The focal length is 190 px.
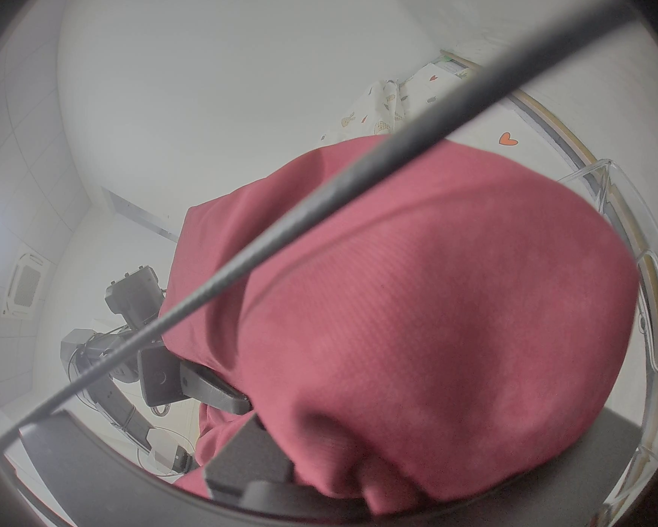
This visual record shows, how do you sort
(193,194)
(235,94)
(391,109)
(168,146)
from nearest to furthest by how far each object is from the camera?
(391,109), (235,94), (168,146), (193,194)

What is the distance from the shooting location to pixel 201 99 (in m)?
0.770

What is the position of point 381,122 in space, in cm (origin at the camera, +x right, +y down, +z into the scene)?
(15.9, -42.6, 50.3)

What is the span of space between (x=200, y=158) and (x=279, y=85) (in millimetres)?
808

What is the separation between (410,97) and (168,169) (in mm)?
1771

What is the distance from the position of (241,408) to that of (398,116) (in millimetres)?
778

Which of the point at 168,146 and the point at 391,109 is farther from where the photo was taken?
the point at 168,146

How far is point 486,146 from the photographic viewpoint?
0.925 ft

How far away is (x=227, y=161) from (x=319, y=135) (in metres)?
0.694

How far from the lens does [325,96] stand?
30.16 inches

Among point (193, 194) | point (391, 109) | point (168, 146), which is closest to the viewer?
point (391, 109)

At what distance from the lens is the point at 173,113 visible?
825 mm

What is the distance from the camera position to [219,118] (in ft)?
2.914

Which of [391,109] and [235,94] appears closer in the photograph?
[391,109]

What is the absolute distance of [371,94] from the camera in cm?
62.3

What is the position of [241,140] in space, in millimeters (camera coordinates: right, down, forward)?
(-542, -757, 1020)

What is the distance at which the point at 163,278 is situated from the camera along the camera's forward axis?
2.840m

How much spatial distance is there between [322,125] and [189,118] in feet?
2.800

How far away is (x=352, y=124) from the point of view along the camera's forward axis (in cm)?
72.6

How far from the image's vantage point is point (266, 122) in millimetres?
915

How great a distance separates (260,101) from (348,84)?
18.09 inches

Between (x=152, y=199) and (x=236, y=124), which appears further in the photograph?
(x=152, y=199)

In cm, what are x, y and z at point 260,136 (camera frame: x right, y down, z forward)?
(-41.0, -74.9, 99.8)
